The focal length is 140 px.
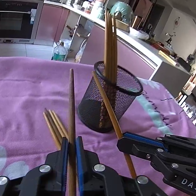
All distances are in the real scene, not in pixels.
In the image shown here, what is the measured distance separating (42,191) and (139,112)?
1.046 ft

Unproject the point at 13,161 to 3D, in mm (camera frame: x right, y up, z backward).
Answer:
(-103, -80, -139)

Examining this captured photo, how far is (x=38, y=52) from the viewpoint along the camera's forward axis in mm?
1907

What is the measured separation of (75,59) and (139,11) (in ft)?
8.91

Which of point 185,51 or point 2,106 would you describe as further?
point 185,51

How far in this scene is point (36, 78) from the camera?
0.904ft

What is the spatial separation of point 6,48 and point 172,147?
2.23 meters

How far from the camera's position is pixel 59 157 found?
85 mm

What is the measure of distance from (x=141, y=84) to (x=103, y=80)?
7.9 centimetres

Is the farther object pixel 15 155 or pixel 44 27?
pixel 44 27

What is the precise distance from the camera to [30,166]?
0.480 feet

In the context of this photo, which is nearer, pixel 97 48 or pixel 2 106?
pixel 2 106

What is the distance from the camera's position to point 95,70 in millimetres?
203

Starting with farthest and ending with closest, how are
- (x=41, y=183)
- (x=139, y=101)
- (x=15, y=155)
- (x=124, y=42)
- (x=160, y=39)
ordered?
(x=160, y=39)
(x=124, y=42)
(x=139, y=101)
(x=15, y=155)
(x=41, y=183)

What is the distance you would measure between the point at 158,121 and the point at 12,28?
2301 mm

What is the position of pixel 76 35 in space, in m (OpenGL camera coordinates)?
(-0.242, 0.790, -1.631)

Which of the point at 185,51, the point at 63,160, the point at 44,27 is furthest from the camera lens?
the point at 185,51

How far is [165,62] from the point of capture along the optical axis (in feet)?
2.37

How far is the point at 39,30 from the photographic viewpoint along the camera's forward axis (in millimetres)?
1954

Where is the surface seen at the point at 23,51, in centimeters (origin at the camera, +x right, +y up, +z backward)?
(-107.2, 71.3, -177.0)

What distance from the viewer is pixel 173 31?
4040mm

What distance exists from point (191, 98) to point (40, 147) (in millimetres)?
4700

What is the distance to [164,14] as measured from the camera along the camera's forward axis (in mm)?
3580
